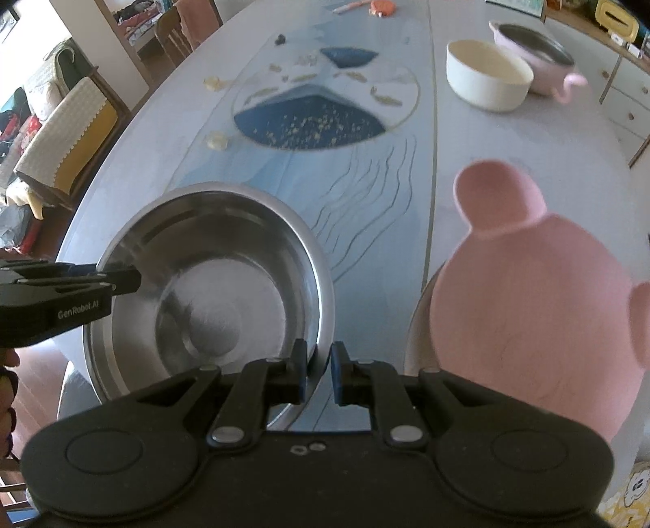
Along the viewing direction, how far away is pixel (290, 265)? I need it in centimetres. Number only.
17.2
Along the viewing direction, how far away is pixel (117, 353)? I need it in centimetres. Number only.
16.5
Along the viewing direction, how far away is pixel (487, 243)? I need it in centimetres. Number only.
18.3
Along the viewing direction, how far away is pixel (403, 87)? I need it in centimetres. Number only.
31.4
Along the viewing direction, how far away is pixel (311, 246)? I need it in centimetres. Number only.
15.3
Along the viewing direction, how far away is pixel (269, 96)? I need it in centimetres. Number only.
34.4
